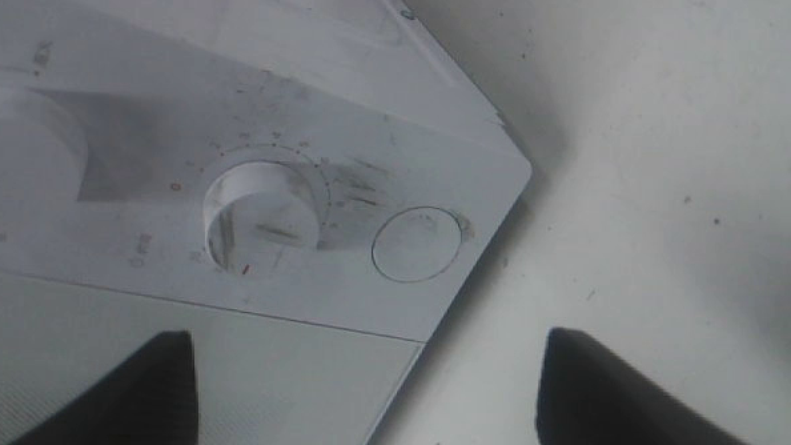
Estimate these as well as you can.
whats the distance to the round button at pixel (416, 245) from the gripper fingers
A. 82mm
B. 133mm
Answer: B.
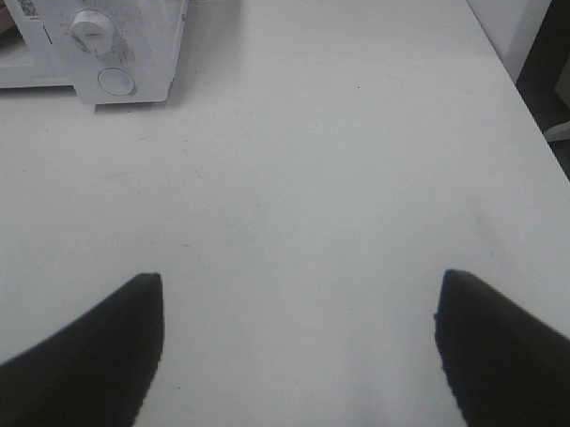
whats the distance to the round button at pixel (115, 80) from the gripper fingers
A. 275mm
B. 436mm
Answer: B.
